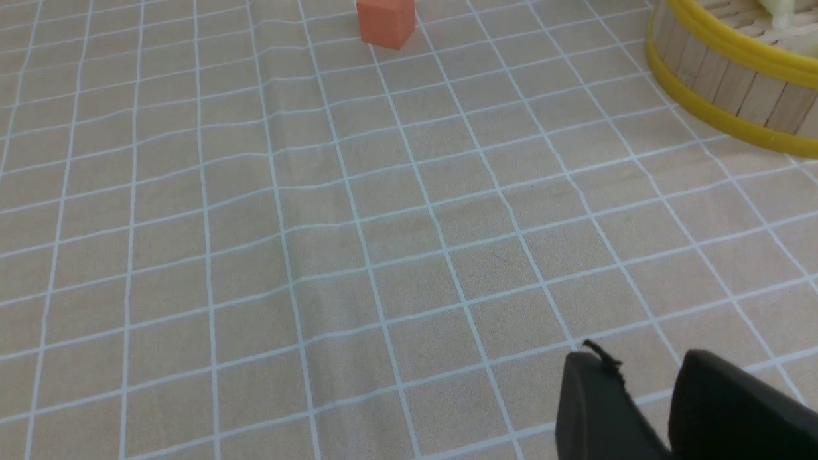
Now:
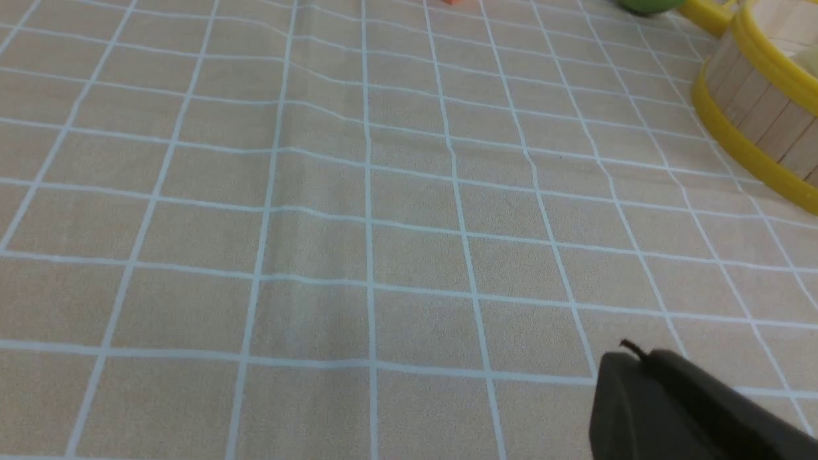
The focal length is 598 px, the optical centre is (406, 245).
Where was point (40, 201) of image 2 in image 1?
[133, 405]
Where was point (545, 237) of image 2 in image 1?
[535, 279]
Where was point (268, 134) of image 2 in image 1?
[281, 268]
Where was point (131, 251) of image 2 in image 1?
[213, 426]
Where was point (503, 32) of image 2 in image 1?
[454, 61]
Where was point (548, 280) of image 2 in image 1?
[545, 324]
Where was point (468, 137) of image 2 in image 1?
[446, 199]
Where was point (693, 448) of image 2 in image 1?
on the gripper
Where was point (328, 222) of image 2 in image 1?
[352, 338]
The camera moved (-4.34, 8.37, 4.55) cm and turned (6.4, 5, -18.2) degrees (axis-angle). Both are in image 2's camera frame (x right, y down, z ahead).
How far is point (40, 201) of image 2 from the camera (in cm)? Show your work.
Same point in image 1: (133, 405)
Lens distortion: small
With the camera's turn undone = (133, 405) rotated by (-6.4, -5, 18.2) degrees = (8, 377)
Parallax in y = 377 - 201 = 176 px
Pixels from centre = 377 - 245 = 132 px
Depth = (focal length × move down - pixels from centre × move ahead) / parallax = (598 × 8.37 - 132 × 4.55) / 176 = (5005.26 - 600.6) / 176 = 4404.66 / 176 = 25.0 cm
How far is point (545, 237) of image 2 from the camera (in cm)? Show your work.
Same point in image 1: (535, 279)
Lens distortion: small
With the camera's turn undone = (535, 279) rotated by (-6.4, -5, 18.2) degrees = (456, 375)
Parallax in y = 375 - 237 = 138 px
Pixels from centre = 375 - 245 = 130 px
Depth = (focal length × move down - pixels from centre × move ahead) / parallax = (598 × 8.37 - 130 × 4.55) / 138 = (5005.26 - 591.5) / 138 = 4413.76 / 138 = 32.0 cm
